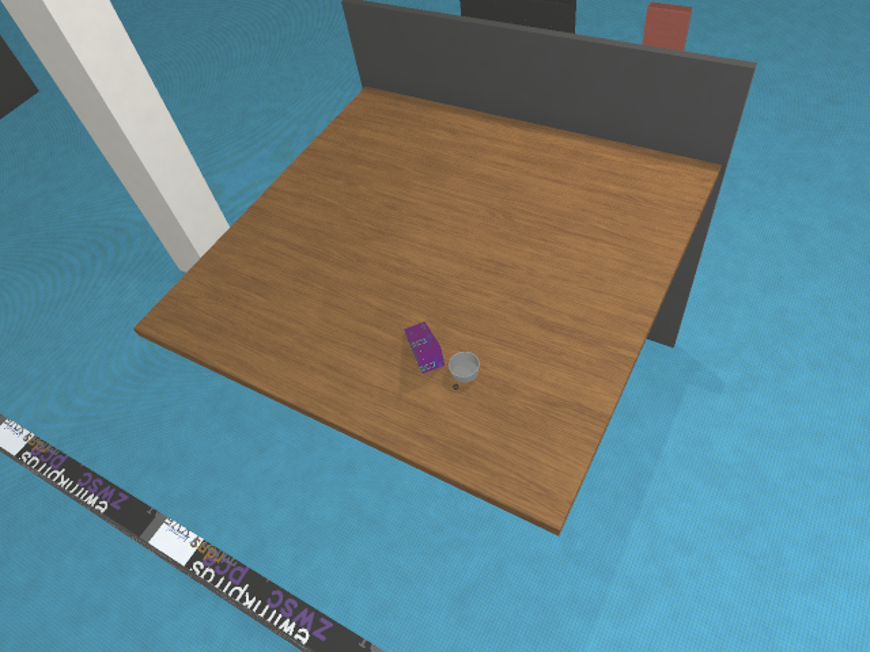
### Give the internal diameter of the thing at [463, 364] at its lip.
About 0.054 meters.

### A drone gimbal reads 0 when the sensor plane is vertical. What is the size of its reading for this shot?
About 52 degrees.

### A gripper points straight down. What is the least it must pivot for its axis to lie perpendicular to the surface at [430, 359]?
About 89 degrees.

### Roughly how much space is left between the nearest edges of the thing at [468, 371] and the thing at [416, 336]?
About 0.013 meters.

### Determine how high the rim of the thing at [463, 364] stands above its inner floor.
About 0.023 meters.

